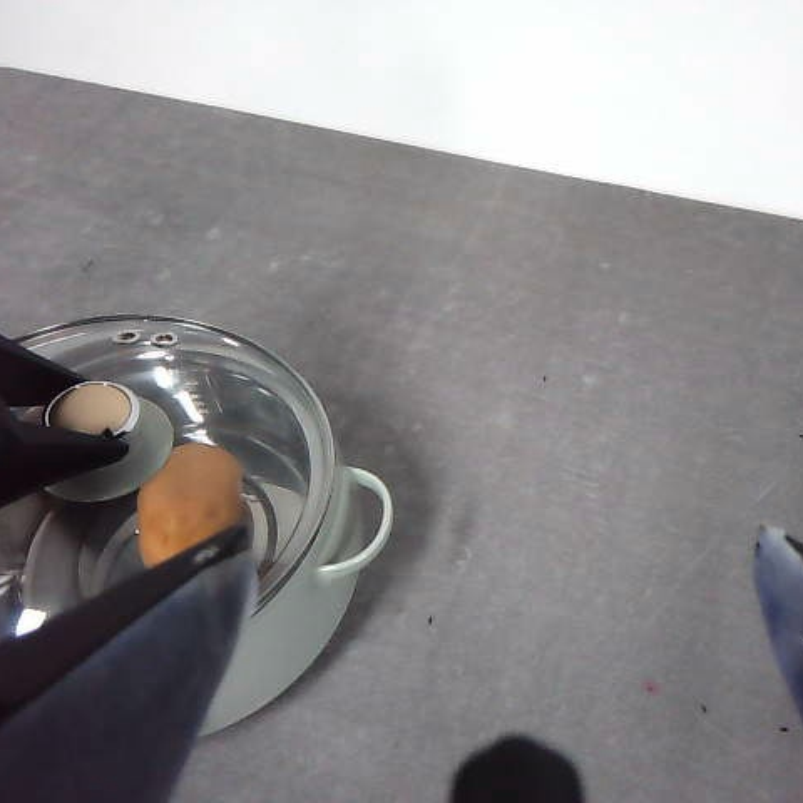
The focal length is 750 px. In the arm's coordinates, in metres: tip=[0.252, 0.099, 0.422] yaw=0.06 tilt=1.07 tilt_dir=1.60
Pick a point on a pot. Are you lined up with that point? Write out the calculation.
Pot: pixel (293, 643)
Spot straight below the gripper: below the image
Error right in the image: about -0.103 m
Error up in the image: about 0.110 m
Image right, in the arm's axes = (cos(yaw), sin(yaw)) = (cos(0.06), sin(0.06)) = (0.998, 0.060)
Image up, in the arm's axes = (-sin(yaw), cos(yaw)) = (-0.060, 0.998)
Move = error right * image right + error up * image up = -0.103 * (0.998, 0.060) + 0.110 * (-0.060, 0.998) = (-0.109, 0.104) m
Target = tip + move = (0.252, 0.099) + (-0.109, 0.104) = (0.143, 0.203) m
Length of the move = sqrt((-0.109)^2 + 0.104^2) = 0.151 m
Lined up (within 0.02 m)? 0.151 >= 0.02, so no
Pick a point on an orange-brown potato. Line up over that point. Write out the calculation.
Orange-brown potato: pixel (188, 499)
Spot straight below the gripper: below the image
Error right in the image: about -0.174 m
Error up in the image: about 0.184 m
Image right, in the arm's axes = (cos(yaw), sin(yaw)) = (cos(0.06), sin(0.06)) = (0.998, 0.060)
Image up, in the arm's axes = (-sin(yaw), cos(yaw)) = (-0.060, 0.998)
Move = error right * image right + error up * image up = -0.174 * (0.998, 0.060) + 0.184 * (-0.060, 0.998) = (-0.185, 0.173) m
Target = tip + move = (0.252, 0.099) + (-0.185, 0.173) = (0.067, 0.272) m
Length of the move = sqrt((-0.185)^2 + 0.173^2) = 0.253 m
Lined up before moving (within 0.02 m)? 0.253 >= 0.02, so no
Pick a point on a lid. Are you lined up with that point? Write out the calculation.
Lid: pixel (226, 393)
Spot straight below the gripper: below the image
Error right in the image: about -0.171 m
Error up in the image: about 0.267 m
Image right, in the arm's axes = (cos(yaw), sin(yaw)) = (cos(0.06), sin(0.06)) = (0.998, 0.060)
Image up, in the arm's axes = (-sin(yaw), cos(yaw)) = (-0.060, 0.998)
Move = error right * image right + error up * image up = -0.171 * (0.998, 0.060) + 0.267 * (-0.060, 0.998) = (-0.187, 0.256) m
Target = tip + move = (0.252, 0.099) + (-0.187, 0.256) = (0.065, 0.355) m
Length of the move = sqrt((-0.187)^2 + 0.256^2) = 0.317 m
Lined up (within 0.02 m)? 0.317 >= 0.02, so no
